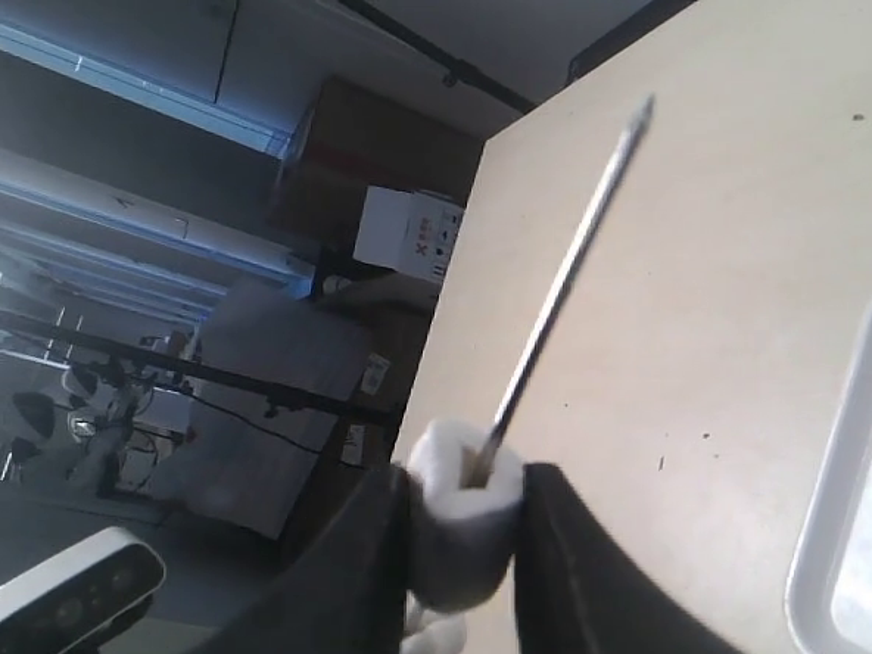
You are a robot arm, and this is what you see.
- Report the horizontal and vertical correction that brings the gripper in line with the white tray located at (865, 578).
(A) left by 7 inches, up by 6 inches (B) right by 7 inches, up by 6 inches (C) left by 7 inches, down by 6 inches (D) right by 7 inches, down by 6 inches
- D
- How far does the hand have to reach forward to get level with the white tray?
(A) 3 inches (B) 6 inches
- B
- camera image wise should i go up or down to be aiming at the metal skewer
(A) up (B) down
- A
